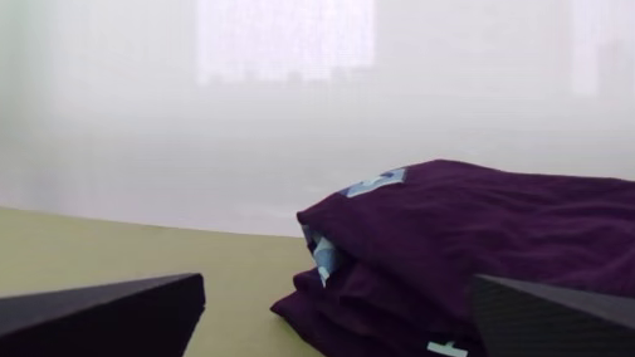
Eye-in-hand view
Query: Is the gap between the camera and the dark shirt at (x=514, y=229) smaller than 17 inches? Write 1 for yes and 0 for no.
Result: 1
Query: From where this photo was taken, how far away is the spot at (x=303, y=332)? Answer in a sentence.
Result: Seen from the camera, the spot at (x=303, y=332) lies at a depth of 13.5 inches.
Query: How much distance separates the camera from the spot at (x=630, y=37)? Answer in a sentence.
Result: The spot at (x=630, y=37) appears at a camera distance of 21.3 inches.
Query: Camera-to-spot at (x=528, y=199) range? Answer in a sentence.
Result: The camera is separated from the spot at (x=528, y=199) by 11.2 inches.
Query: The spot at (x=259, y=130) — depth? Answer in a sentence.
Result: The spot at (x=259, y=130) lies at roughly 27.4 inches from the camera.
Query: Distance of the spot at (x=341, y=152) from camera < 14 inches? Write 1 for yes and 0 for no.
Result: 0
